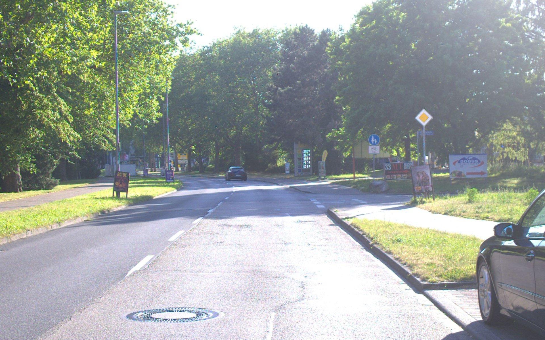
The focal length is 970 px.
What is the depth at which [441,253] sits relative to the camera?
15158 mm

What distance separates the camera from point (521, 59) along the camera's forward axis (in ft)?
176

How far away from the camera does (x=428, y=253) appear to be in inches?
594

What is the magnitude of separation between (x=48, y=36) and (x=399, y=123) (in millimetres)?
28598

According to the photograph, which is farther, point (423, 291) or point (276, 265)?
point (276, 265)

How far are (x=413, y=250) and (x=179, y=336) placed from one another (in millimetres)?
7931

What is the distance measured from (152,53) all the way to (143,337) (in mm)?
47963

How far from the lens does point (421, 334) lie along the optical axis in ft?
28.8

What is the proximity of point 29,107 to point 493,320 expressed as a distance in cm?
3803

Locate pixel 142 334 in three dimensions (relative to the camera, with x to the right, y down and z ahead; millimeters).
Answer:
(-1164, 1517, 8829)

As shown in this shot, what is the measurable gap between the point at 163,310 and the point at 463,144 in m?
47.2

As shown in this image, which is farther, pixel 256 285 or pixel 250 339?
pixel 256 285

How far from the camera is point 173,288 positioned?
12.1 metres

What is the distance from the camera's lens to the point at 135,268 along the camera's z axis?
570 inches

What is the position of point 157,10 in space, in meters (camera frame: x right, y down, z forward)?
(-6.67, -9.20, 57.47)

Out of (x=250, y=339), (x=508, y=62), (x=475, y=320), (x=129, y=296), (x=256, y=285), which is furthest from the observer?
(x=508, y=62)

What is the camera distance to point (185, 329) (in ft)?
30.1

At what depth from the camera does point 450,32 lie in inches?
2133

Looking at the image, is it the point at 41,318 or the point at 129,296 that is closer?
the point at 41,318

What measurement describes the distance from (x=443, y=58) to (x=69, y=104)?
25237mm

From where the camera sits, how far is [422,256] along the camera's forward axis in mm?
14787

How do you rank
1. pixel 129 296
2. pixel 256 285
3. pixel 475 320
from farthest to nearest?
pixel 256 285, pixel 129 296, pixel 475 320

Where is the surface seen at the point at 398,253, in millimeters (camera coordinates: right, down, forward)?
(2044, 1381, 15565)
